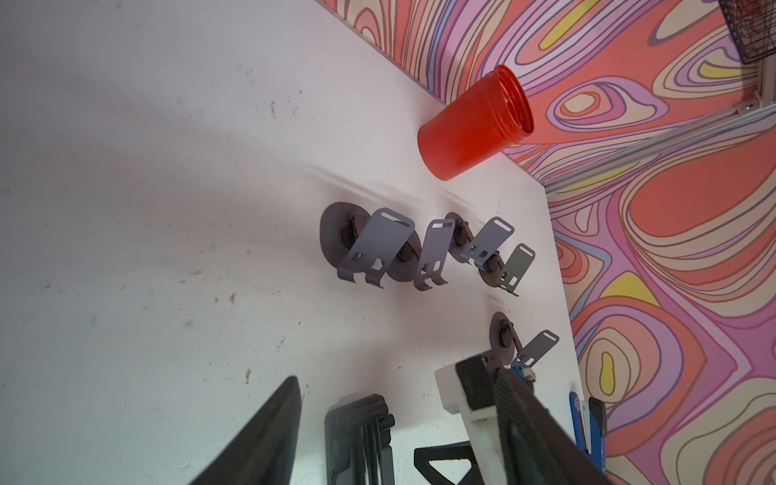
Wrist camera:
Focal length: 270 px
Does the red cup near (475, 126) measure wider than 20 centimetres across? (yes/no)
No

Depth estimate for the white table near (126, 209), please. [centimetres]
20.9

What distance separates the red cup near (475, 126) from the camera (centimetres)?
40.3

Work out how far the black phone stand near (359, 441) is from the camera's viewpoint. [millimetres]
259

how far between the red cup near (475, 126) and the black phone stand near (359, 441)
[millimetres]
398

